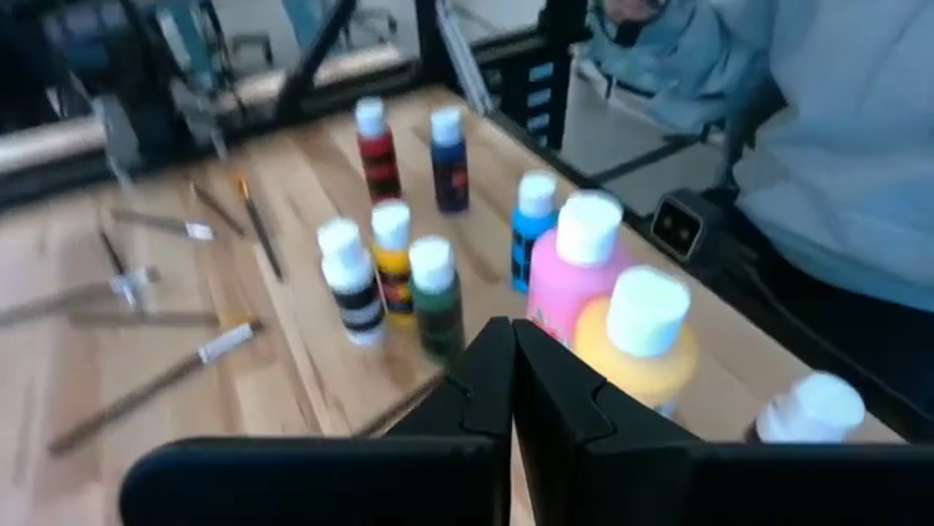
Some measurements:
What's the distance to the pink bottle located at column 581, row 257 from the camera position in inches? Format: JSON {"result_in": 8.5}
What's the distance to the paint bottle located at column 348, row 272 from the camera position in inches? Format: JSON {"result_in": 12.4}
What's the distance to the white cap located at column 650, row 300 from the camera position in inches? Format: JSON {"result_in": 6.9}
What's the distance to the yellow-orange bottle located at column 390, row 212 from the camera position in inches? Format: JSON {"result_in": 12.6}
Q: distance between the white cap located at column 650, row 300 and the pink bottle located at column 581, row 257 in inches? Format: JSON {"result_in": 1.9}
